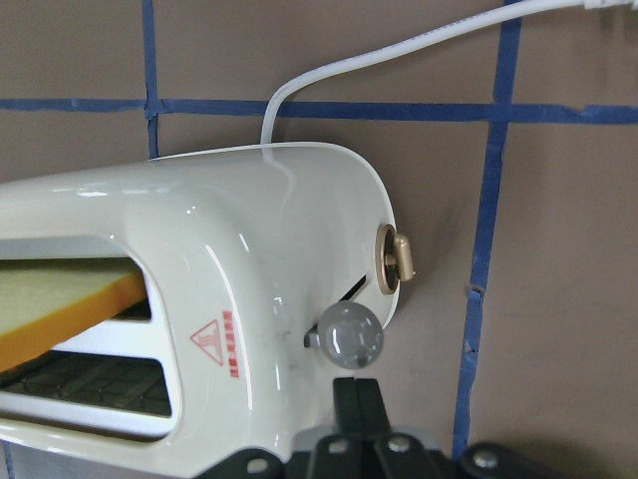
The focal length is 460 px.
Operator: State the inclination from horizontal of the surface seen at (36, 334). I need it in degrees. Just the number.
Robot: 80
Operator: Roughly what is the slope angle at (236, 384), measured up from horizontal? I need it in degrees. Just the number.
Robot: 3
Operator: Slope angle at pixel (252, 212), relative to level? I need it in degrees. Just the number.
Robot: 81
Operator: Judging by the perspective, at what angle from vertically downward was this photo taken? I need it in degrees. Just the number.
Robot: 26
